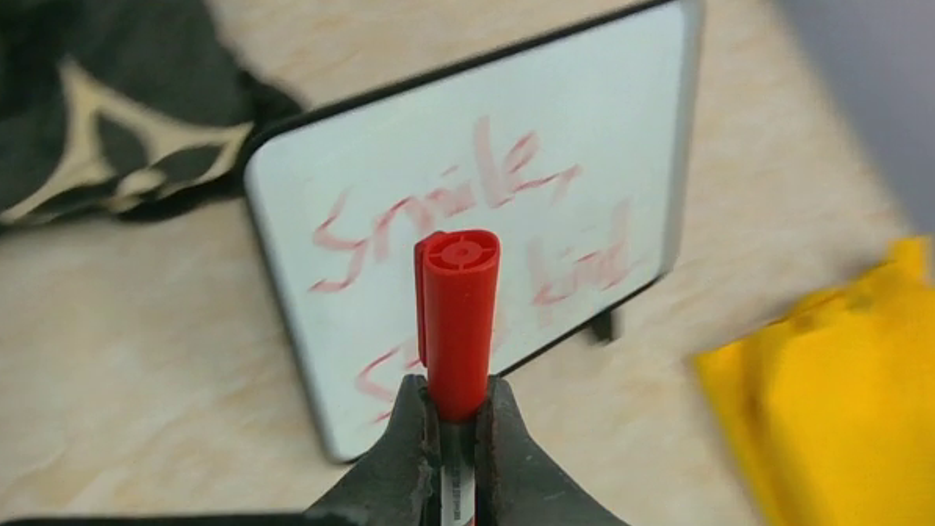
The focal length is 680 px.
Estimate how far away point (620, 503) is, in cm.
46.4
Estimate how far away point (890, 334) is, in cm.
54.7
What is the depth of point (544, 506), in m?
0.09
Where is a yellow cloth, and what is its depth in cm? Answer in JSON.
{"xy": [865, 393], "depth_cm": 50.4}
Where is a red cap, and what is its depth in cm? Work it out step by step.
Pixel: (454, 255)
Endpoints: (418, 326), (492, 326)
Span in the image = 492 - 418 = 74 px
True span ≈ 1.2 cm
Depth = focal length * true span / span in the image = 680 * 1.2 / 74 = 11.0 cm
